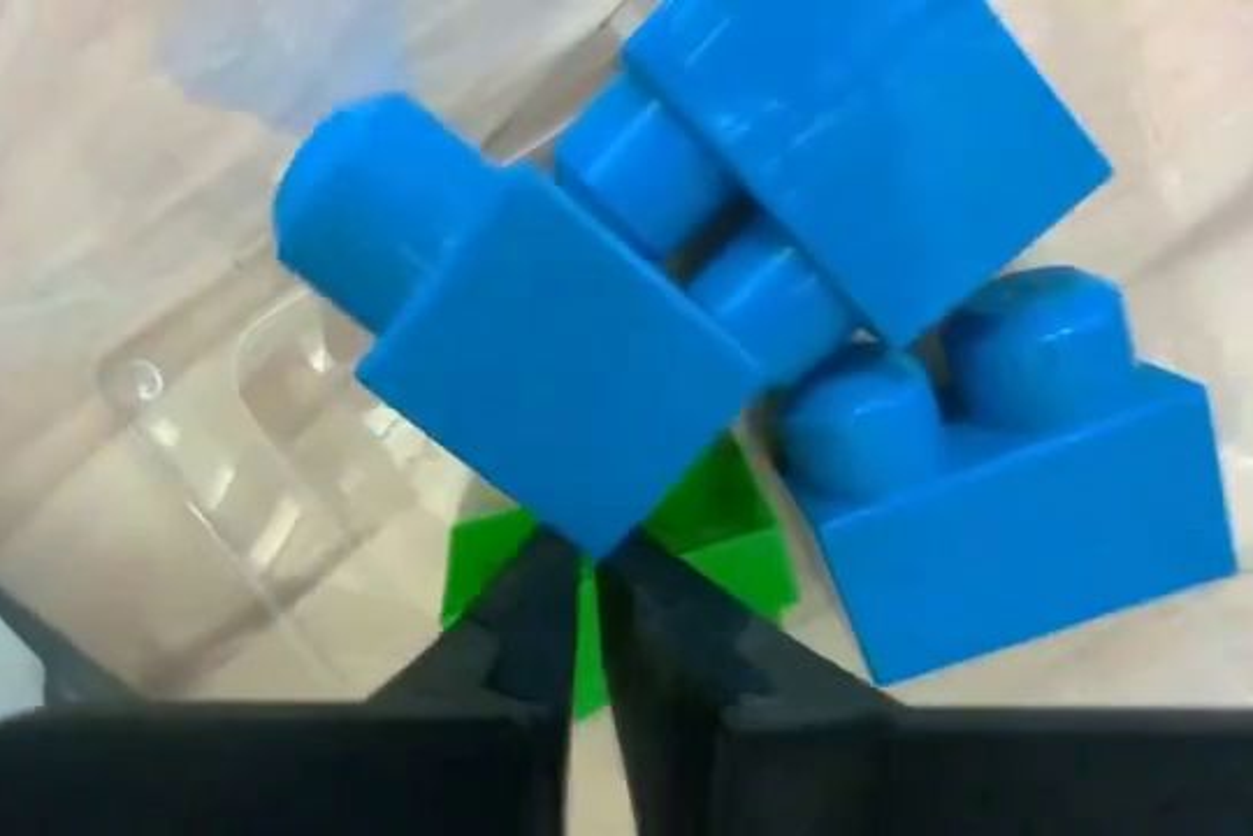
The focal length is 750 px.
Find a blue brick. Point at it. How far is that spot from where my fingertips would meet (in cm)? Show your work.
Where the fingertips would meet: at (592, 556), depth: about 11.0 cm
Blue brick: at (1010, 495), depth: about 12.4 cm
Ahead = object depth - fingertip depth = 12.4 - 11.0 = 1.4 cm
Right of the fingertips: about 7.1 cm
Down from the fingertips: about -0.7 cm
Straight-line distance = sqrt(ahead^2 + right^2 + down^2) = sqrt(1.4^2 + 7.1^2 + (-0.7)^2) = 7.3 cm
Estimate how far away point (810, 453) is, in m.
0.13
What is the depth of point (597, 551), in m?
0.10
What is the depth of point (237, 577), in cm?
18.5
